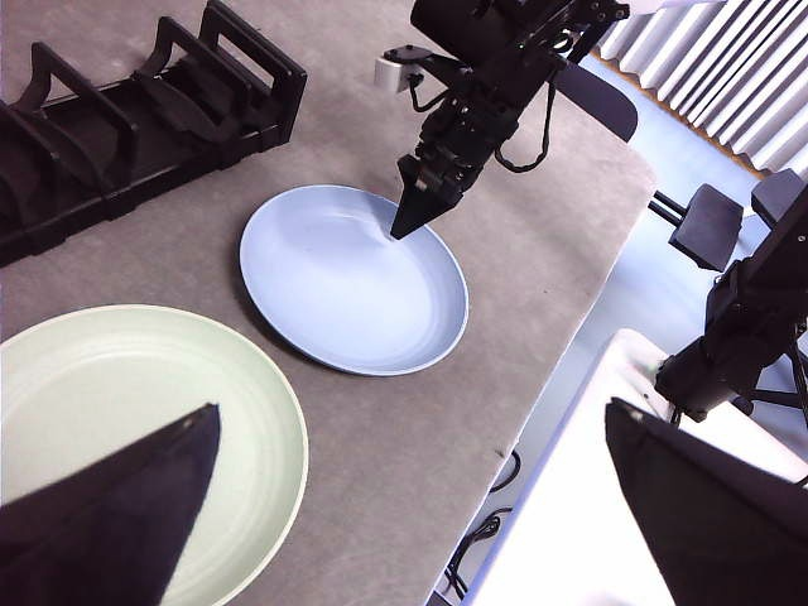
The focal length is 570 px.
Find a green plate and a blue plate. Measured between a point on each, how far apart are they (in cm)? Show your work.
Green plate: pixel (96, 378), depth ≈ 36.0 cm
Blue plate: pixel (369, 302), depth ≈ 49.3 cm
Offset across the image ≈ 16.7 cm
Depth offset = 49.3 − 36.0 = 13.3 cm
Straight-line distance = √(offset across the image² + depth offset²) = √(16.7² + 13.3²) = 21.3 cm
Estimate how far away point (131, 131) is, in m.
0.406
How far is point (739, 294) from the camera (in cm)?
48.4
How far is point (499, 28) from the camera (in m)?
0.406
